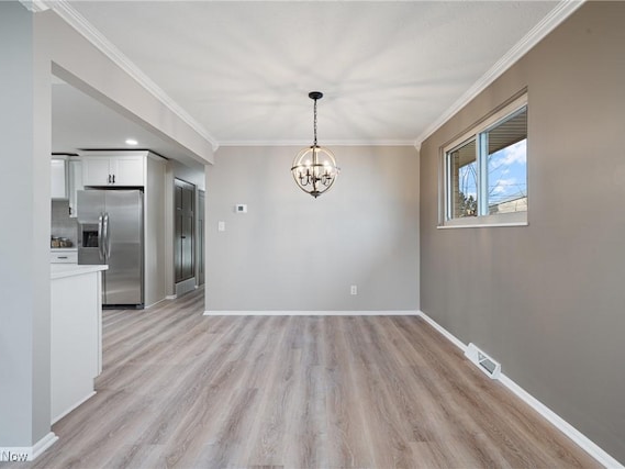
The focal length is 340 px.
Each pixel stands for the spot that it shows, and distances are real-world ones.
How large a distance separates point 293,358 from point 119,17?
9.11ft

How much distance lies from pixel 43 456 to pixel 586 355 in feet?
9.24

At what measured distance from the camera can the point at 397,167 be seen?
4654 mm

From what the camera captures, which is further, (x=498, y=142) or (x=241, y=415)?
(x=498, y=142)

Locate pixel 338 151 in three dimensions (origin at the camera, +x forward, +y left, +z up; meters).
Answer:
(4.66, -0.37, 1.16)

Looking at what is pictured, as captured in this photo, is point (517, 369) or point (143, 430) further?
point (517, 369)

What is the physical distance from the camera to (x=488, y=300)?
276 centimetres

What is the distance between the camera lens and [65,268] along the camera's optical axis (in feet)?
7.33

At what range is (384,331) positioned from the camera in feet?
12.7

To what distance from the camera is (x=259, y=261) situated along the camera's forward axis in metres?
4.70

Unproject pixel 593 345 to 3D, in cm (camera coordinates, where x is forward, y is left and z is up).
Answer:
(168, -143, -56)

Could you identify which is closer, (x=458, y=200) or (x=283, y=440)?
(x=283, y=440)

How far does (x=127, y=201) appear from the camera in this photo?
16.7 ft

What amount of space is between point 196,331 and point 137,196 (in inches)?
95.3

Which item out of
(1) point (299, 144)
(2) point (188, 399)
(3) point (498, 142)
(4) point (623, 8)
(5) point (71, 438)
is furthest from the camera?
(1) point (299, 144)

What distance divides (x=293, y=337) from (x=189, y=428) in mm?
1769

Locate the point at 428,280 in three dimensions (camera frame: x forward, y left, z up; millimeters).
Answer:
(4289, -1500, -594)

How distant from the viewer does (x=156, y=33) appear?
7.01 ft

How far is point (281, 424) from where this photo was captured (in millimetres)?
1970

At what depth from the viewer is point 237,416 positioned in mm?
2056

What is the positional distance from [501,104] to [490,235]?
3.36 feet

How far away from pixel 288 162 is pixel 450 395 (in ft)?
11.3

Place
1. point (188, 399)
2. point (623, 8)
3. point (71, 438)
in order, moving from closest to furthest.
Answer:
point (623, 8) → point (71, 438) → point (188, 399)
